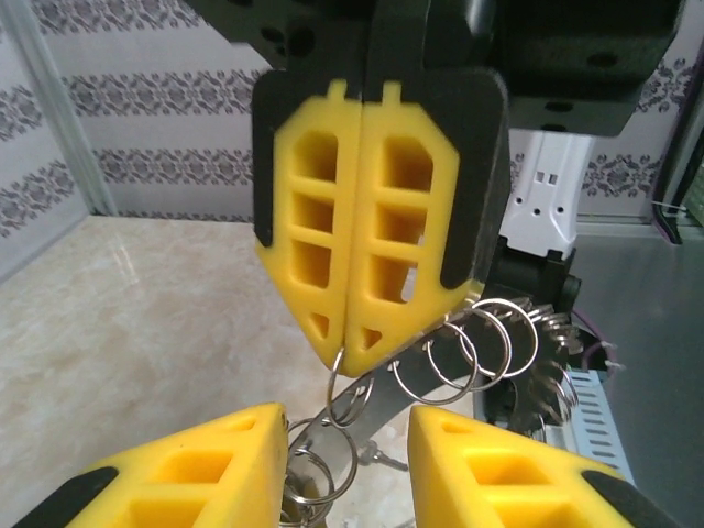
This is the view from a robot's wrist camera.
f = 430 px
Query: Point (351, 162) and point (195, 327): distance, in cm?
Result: About 52 cm.
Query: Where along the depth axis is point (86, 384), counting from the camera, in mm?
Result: About 493 mm.
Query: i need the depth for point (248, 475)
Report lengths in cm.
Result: About 6 cm.
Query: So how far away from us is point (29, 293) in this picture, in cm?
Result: About 64 cm.
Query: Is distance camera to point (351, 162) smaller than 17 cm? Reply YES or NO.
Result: YES.
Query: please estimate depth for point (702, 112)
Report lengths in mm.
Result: About 566 mm.
